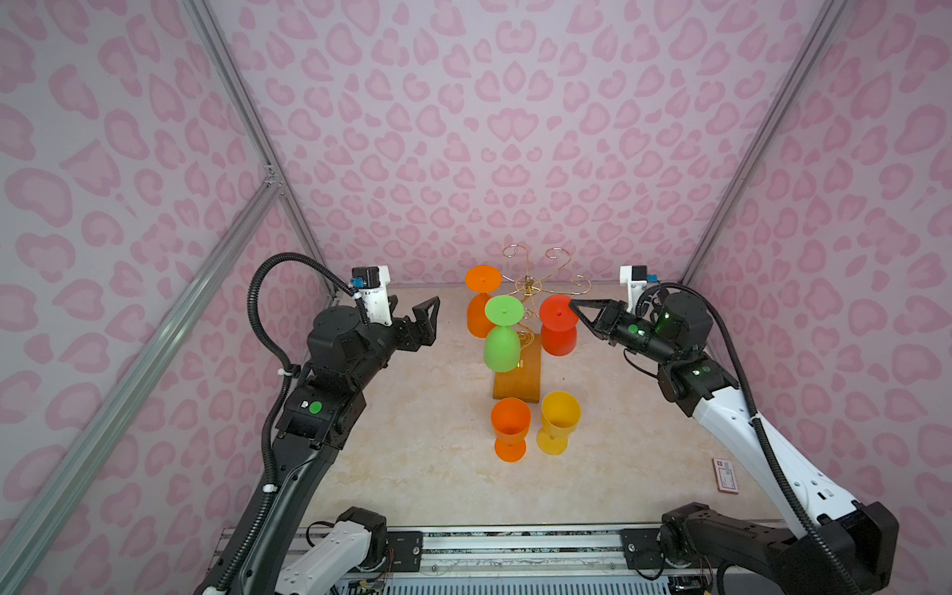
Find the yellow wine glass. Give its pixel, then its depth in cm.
(560, 414), 83.5 cm
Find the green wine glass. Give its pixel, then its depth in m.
(503, 343), 0.762 m
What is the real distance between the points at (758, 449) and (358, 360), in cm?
52.0
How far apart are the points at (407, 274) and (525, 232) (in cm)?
41.5
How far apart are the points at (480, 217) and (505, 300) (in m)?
0.437
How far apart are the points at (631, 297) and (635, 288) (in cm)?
2.7
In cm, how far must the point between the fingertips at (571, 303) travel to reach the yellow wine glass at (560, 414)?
27.8
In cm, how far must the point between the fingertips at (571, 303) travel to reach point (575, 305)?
1.1
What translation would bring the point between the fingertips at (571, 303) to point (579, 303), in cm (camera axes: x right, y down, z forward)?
1.2, 0.0, -1.1
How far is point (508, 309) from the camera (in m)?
0.711
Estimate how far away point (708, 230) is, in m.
1.095
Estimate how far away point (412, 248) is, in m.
1.151
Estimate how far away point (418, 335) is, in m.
0.590
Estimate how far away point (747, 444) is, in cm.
47.2
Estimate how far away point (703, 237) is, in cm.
112.3
